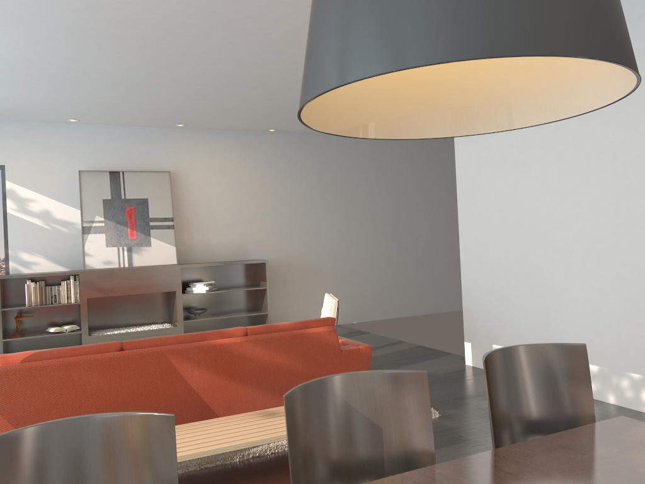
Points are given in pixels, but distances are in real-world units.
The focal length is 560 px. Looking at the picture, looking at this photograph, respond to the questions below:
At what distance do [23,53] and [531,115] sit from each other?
498 cm

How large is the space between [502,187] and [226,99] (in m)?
3.41

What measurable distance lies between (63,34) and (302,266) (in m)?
5.24

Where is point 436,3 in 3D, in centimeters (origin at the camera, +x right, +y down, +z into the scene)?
(15, -31, 74)

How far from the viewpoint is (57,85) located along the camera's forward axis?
5.83 meters

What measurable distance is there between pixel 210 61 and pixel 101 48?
977 mm

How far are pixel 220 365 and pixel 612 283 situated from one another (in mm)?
3049

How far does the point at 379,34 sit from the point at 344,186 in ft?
28.2

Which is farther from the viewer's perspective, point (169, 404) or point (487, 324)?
point (487, 324)

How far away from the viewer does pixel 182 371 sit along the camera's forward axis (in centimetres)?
338

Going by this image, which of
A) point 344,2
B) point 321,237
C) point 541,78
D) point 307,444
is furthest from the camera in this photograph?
point 321,237

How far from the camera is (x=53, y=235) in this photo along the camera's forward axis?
294 inches

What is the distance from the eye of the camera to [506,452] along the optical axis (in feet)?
5.58

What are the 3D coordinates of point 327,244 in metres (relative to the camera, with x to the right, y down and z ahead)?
(0.08, 0.13, 9.18)

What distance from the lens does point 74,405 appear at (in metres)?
3.14

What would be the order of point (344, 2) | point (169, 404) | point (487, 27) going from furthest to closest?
point (169, 404), point (344, 2), point (487, 27)

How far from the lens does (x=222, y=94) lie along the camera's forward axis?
6501 mm

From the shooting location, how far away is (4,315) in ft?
22.5

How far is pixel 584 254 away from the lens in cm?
457

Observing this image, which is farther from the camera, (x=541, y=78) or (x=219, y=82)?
(x=219, y=82)

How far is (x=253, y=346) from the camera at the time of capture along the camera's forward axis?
3551mm

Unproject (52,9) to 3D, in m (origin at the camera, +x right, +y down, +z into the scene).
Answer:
(-1.94, -1.64, 4.02)

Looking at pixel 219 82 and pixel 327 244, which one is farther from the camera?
pixel 327 244
